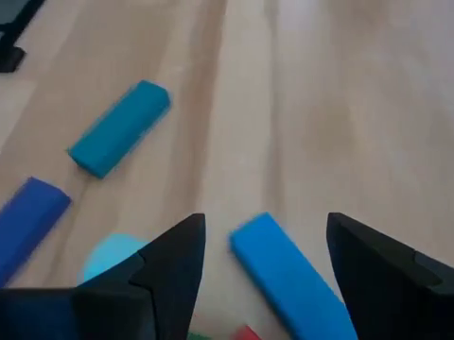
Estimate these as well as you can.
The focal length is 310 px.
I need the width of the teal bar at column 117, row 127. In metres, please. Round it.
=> 0.03 metres
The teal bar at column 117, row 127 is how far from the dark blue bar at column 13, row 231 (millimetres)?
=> 79 millimetres
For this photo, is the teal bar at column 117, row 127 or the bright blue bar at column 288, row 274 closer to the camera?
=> The bright blue bar
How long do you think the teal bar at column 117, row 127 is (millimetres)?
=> 74 millimetres
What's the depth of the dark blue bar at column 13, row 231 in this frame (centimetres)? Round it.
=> 16 centimetres
